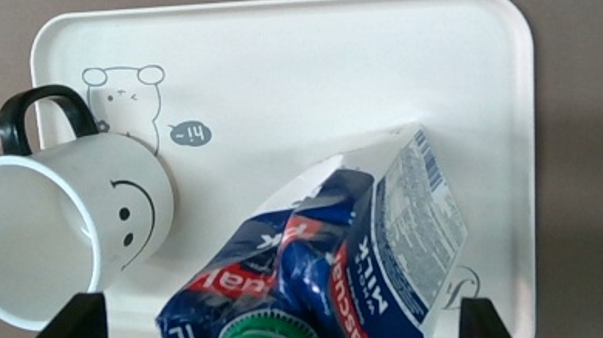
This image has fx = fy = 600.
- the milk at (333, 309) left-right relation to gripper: Right
